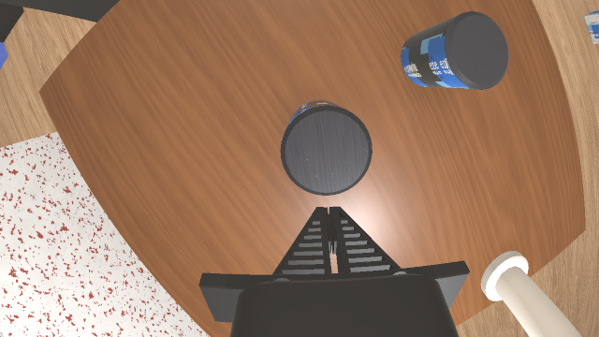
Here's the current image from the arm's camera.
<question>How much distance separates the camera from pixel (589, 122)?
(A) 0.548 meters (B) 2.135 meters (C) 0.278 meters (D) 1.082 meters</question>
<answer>(D)</answer>
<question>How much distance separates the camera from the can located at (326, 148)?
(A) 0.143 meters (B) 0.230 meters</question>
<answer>(B)</answer>
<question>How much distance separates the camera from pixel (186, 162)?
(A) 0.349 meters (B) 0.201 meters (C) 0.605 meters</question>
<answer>(A)</answer>
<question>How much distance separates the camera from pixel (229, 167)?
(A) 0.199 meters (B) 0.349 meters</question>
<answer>(B)</answer>
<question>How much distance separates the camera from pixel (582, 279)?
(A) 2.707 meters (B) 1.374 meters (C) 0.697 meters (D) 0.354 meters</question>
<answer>(B)</answer>
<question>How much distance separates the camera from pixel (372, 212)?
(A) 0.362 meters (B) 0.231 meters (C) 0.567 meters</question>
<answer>(A)</answer>
